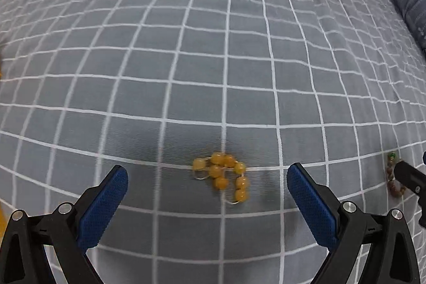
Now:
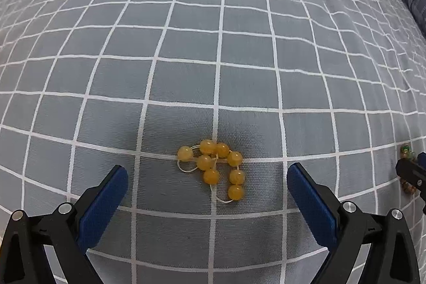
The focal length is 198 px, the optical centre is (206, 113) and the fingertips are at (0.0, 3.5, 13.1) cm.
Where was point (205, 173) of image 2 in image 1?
[216, 180]
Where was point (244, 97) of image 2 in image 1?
[247, 115]
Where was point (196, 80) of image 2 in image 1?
[206, 101]
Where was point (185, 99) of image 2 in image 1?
[197, 118]
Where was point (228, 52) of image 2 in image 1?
[233, 75]
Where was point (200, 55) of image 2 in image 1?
[209, 79]
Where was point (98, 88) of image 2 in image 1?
[119, 107]
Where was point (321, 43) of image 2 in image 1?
[315, 63]
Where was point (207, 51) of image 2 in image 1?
[214, 74]
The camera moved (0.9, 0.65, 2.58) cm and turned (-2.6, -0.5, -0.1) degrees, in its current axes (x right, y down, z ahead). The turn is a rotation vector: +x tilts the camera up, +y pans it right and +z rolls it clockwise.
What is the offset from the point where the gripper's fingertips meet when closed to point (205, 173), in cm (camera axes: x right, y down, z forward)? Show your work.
Same point in image 1: (216, 180)
Lens distortion: small
Corrected for the turn = (216, 180) rotated by (2.6, 0.5, 0.1) degrees = (217, 170)
Parallax in x = 217 - 205 = 12 px
Pixels from centre = 217 - 206 = 11 px
Depth = (focal length · move right - pixels from centre · move ahead) / parallax = (198 · 0.9 - 11 · 2.58) / 12 = (178.2 - 28.38) / 12 = 149.82 / 12 = 12.5 cm
Right of the camera = (x - centre x) · depth / focal length = (205 - 206) · 12.5 / 198 = -0.1 cm
Down from the camera = (y - centre y) · depth / focal length = (173 - 113) · 12.5 / 198 = 3.8 cm
From the fingertips = (right, down, depth) - fingertips = (-0.1, 3.8, 12.5) - (0.0, 3.5, 13.1) = (-0.1, 0.3, -0.6) cm
Between the fingers? yes
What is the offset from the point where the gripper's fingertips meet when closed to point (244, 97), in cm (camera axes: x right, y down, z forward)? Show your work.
Same point in image 1: (247, 115)
Lens distortion: small
Corrected for the turn = (247, 115) rotated by (2.6, 0.5, 0.1) degrees = (249, 106)
Parallax in y = 106 - 97 = 9 px, too small to triangulate
Depth ≈ 14.4 cm
Right of the camera = (x - centre x) · depth / focal length = (244 - 206) · 14.4 / 198 = 2.8 cm
Down from the camera = (y - centre y) · depth / focal length = (97 - 113) · 14.4 / 198 = -1.2 cm
From the fingertips = (right, down, depth) - fingertips = (2.8, -1.2, 14.4) - (0.0, 3.5, 13.1) = (2.8, -4.7, 1.3) cm
Between the fingers? no
